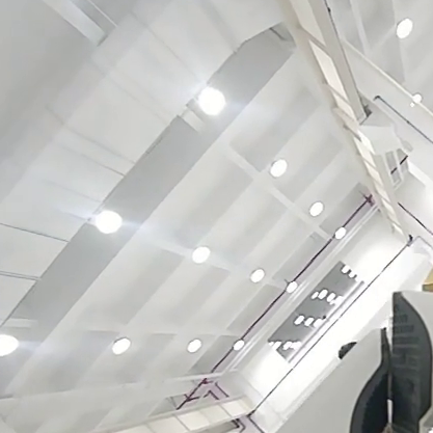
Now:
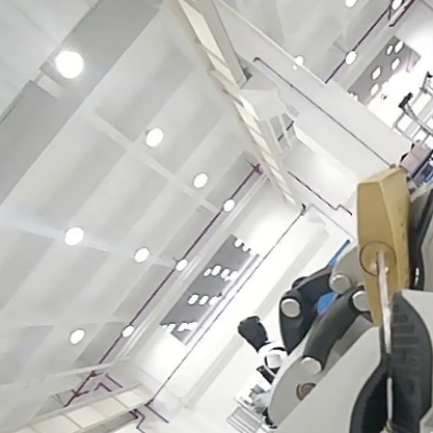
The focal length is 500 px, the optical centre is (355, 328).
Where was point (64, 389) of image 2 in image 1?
[178, 393]
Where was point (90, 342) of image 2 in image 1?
[205, 352]
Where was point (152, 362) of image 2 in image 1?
[256, 376]
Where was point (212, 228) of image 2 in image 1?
[323, 254]
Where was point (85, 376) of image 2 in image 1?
[197, 383]
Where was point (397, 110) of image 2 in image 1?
out of view
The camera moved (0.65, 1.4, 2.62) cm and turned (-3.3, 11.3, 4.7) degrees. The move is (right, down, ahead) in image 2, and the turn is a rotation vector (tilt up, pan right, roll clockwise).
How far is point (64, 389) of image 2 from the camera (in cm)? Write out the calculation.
In image 1: (178, 393)
Lens distortion: too large to triangulate
Estimated depth ≈ 582.2 cm
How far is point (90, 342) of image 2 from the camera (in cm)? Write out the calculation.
In image 1: (205, 352)
Lens distortion: too large to triangulate
Estimated depth ≈ 592.9 cm
